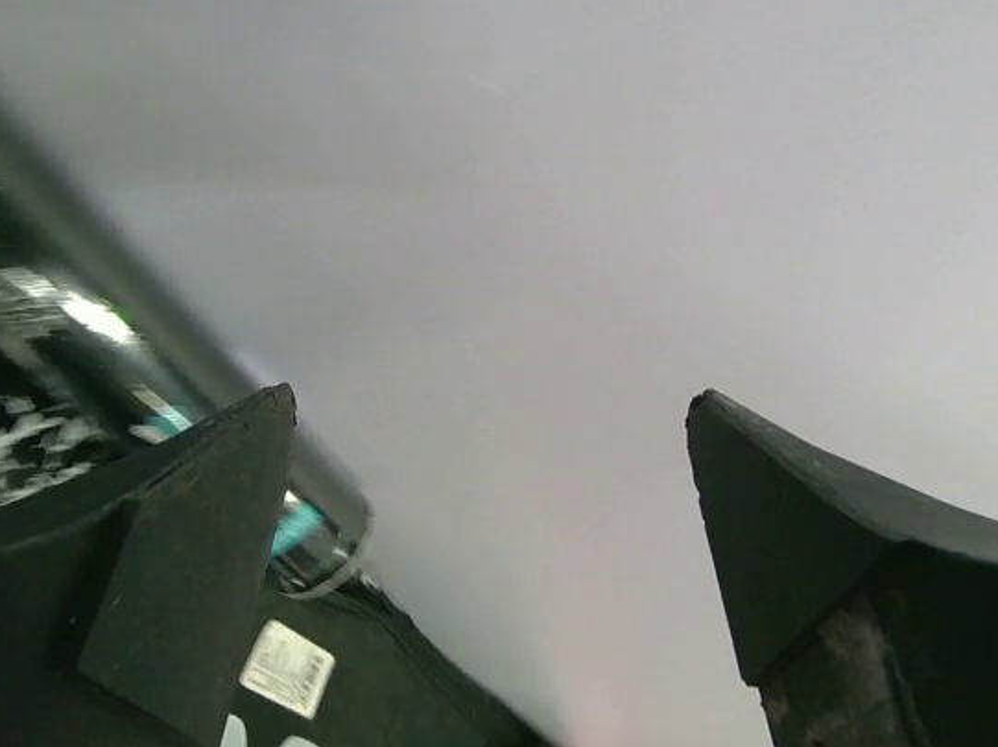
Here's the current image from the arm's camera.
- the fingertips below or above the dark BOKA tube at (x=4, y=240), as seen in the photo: below
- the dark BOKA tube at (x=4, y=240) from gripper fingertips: 21 cm
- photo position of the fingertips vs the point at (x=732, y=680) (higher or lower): higher
